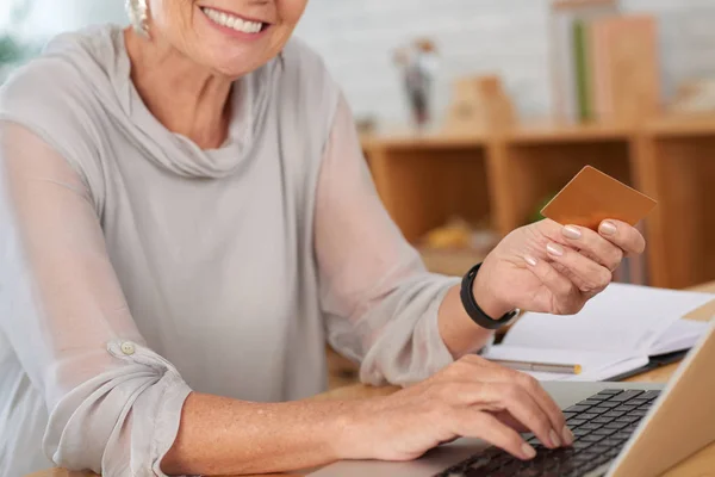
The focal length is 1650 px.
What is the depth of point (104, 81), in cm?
162.1
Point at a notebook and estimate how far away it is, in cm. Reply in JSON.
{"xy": [605, 334], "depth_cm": 162.4}
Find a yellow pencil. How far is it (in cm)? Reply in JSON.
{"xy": [541, 366], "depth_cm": 153.3}
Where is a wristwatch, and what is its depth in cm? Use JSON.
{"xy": [476, 308], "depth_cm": 154.9}
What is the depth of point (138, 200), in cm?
164.6
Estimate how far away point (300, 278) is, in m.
1.783
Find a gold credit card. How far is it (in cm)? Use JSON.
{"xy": [597, 202], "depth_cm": 135.2}
